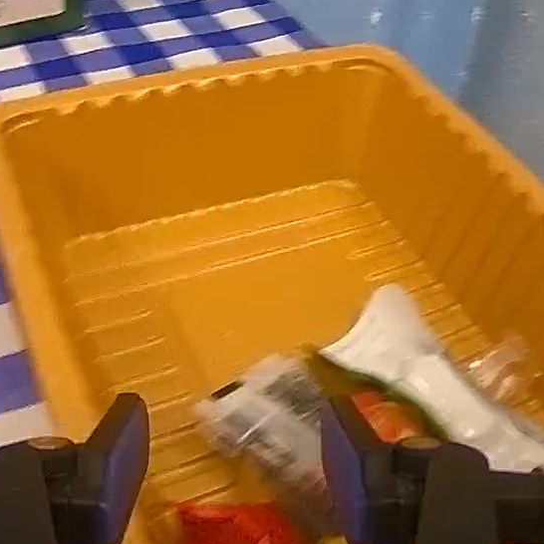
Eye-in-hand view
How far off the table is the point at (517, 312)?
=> 2.2 cm
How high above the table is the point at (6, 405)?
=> 0.0 cm
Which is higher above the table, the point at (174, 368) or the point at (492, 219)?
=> the point at (492, 219)
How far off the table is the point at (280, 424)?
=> 2.5 cm
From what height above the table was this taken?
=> 23.5 cm
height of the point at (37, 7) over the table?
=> 2.5 cm
